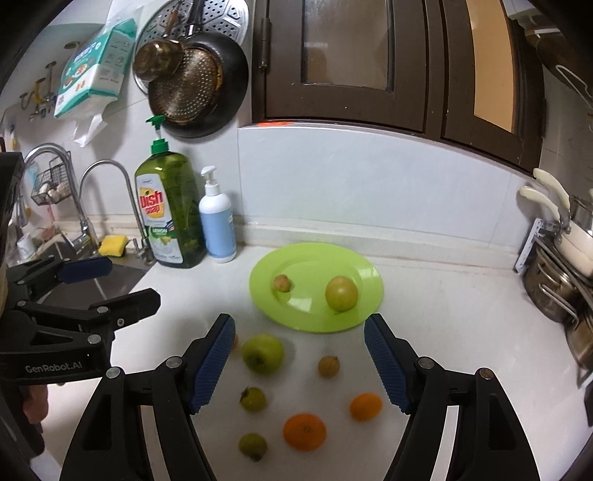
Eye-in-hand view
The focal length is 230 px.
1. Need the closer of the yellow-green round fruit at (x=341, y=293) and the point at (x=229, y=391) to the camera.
The point at (x=229, y=391) is closer.
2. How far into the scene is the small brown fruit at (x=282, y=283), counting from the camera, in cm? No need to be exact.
36 cm, roughly.
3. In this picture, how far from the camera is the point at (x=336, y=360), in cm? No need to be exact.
The camera is 25 cm from the point at (x=336, y=360).
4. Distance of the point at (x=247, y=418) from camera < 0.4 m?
yes
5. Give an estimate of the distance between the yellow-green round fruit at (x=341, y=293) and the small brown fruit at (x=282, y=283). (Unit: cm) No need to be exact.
approx 10 cm
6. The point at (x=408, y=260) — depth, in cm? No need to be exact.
Somewhere near 46 cm.
